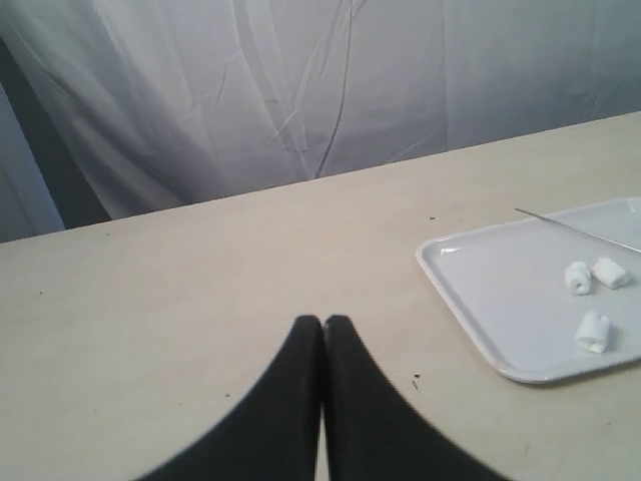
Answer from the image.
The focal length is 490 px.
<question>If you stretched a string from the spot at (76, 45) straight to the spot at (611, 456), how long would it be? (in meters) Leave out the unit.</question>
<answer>0.805</answer>
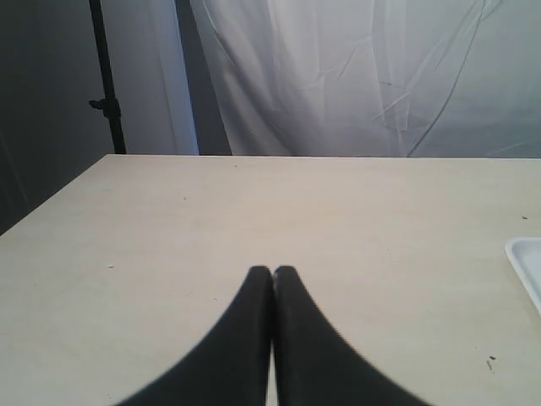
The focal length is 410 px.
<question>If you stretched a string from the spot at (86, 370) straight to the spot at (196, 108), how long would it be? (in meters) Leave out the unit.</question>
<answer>0.737</answer>
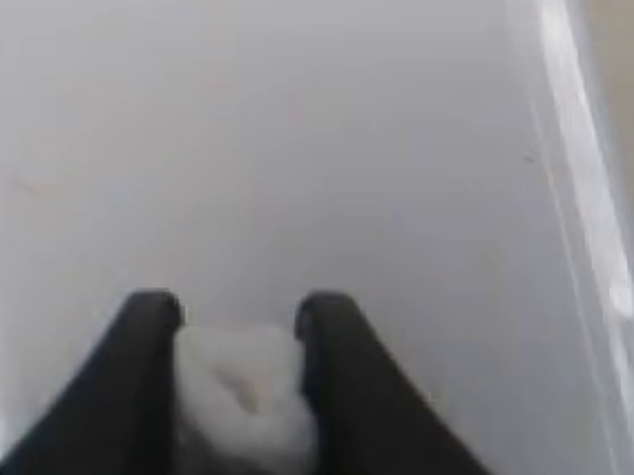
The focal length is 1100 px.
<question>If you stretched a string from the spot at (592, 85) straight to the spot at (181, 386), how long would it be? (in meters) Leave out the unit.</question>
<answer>0.207</answer>
